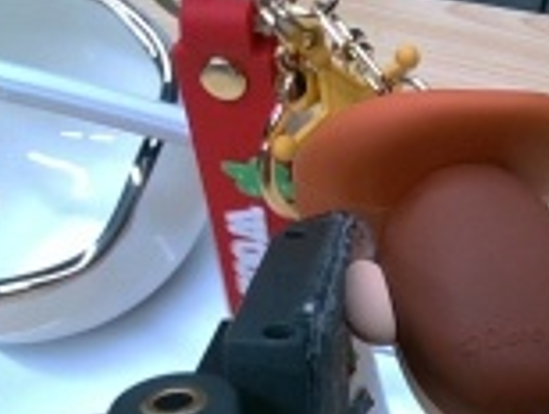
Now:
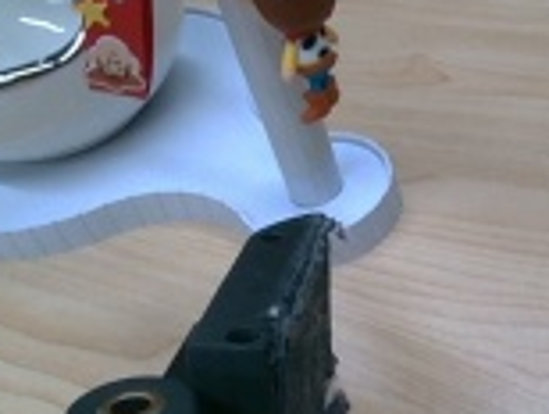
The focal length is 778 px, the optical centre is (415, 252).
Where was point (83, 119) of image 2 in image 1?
[101, 311]
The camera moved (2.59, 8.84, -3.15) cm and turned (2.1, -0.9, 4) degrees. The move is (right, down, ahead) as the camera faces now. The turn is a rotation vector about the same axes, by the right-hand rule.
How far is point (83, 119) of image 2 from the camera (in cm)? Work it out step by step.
In image 1: (101, 311)
Lens distortion: small
Corrected for the turn = (101, 311) rotated by (-2.1, 0.9, -4) degrees = (120, 361)
Disparity in y = 361 - 119 = 242 px
Pixels from centre = 361 - 252 = 109 px
Depth = (focal length * move down - pixels from centre * move ahead) / disparity = (778 * 8.84 - 109 * (-3.15)) / 242 = (6877.52 - (-343.35)) / 242 = 7220.87 / 242 = 29.8 cm
